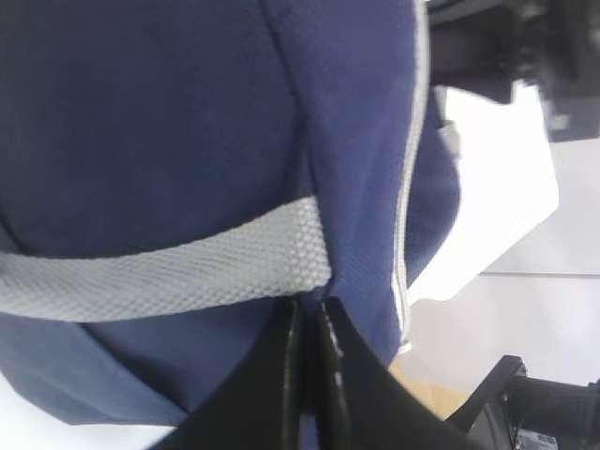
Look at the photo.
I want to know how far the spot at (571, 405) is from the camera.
Approx. 54.7 centimeters
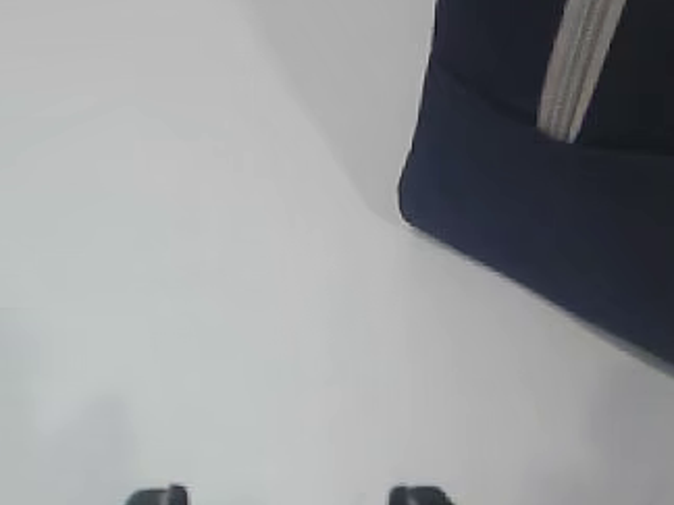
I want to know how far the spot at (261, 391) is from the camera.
Approx. 33.5 centimeters
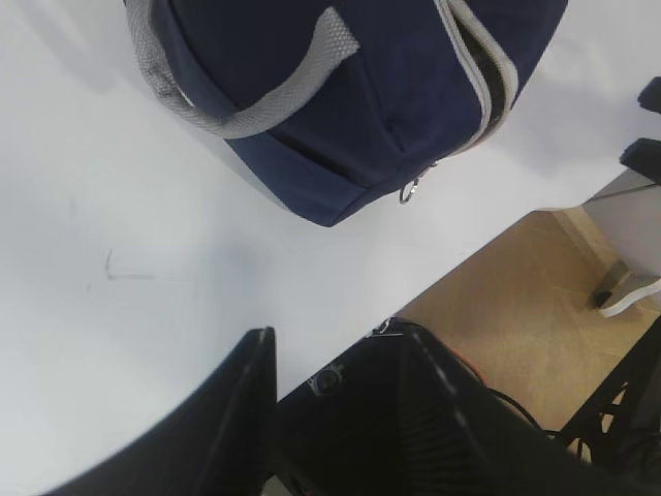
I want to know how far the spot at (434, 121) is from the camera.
Approx. 24.7 centimeters
